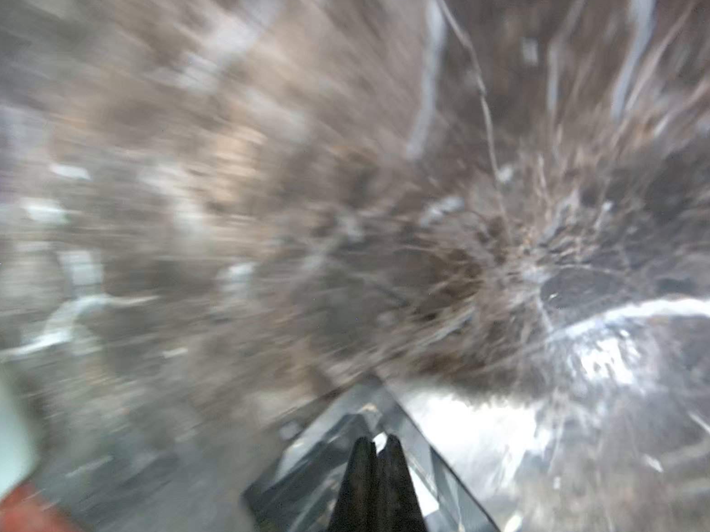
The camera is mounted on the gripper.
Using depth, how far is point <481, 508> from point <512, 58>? The actual distance between point <481, 508> and point <512, 58> is close to 0.145 m.
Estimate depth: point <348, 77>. Point <348, 77> is at a depth of 0.104 m.
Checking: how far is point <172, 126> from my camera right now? In camera coordinates, point <172, 126> has a depth of 0.133 m.
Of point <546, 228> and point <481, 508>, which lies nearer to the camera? Between point <546, 228> and point <481, 508>, the one more in the foreground is point <546, 228>.
